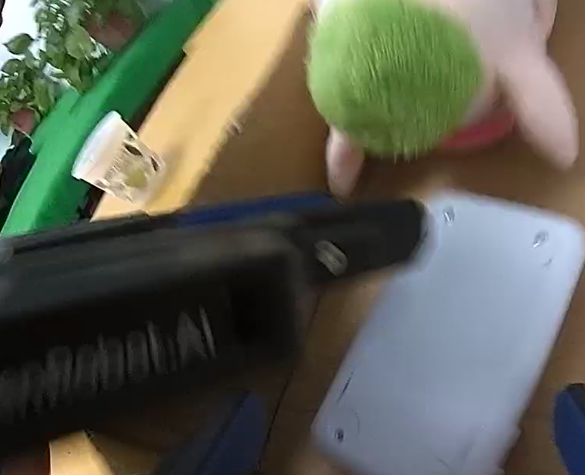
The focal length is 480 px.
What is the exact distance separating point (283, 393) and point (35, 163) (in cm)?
131.4

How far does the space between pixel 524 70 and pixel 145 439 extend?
0.190 meters

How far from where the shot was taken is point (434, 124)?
141mm

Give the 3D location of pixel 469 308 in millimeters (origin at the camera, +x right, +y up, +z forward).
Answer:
(53, -21, 135)

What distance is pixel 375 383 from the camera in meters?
0.143

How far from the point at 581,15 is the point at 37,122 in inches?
80.68

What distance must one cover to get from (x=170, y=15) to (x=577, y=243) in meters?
1.109

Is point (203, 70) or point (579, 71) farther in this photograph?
point (203, 70)

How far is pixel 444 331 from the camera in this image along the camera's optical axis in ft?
0.448

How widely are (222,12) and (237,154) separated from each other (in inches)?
21.41

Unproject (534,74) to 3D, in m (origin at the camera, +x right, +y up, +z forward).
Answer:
(0.080, 0.058, 0.142)

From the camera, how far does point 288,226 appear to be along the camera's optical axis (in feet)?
0.318

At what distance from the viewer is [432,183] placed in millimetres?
202

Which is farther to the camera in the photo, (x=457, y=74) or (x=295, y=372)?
(x=295, y=372)

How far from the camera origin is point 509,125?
17.9cm

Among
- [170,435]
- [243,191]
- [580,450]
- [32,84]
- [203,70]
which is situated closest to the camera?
[580,450]

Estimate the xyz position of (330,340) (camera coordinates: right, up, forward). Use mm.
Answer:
(15, -43, 198)

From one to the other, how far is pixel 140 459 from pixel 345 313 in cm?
10.3

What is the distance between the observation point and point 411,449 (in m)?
0.124

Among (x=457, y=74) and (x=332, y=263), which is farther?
(x=457, y=74)

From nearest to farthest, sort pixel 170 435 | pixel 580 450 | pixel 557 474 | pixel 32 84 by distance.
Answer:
pixel 580 450, pixel 557 474, pixel 170 435, pixel 32 84

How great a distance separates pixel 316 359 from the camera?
198mm

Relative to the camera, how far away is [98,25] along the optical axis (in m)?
0.962
